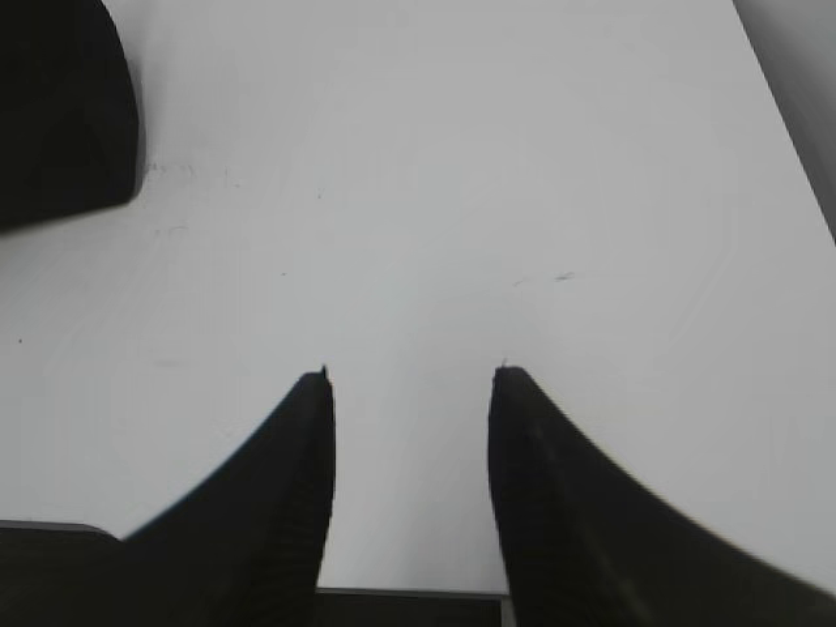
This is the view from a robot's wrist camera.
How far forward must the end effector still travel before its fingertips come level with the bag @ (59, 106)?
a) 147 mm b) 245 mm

b)

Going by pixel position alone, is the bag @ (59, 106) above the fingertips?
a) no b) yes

b)

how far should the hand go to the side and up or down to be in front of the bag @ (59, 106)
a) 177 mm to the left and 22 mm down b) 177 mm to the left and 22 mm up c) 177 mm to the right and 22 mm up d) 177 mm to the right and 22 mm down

b)

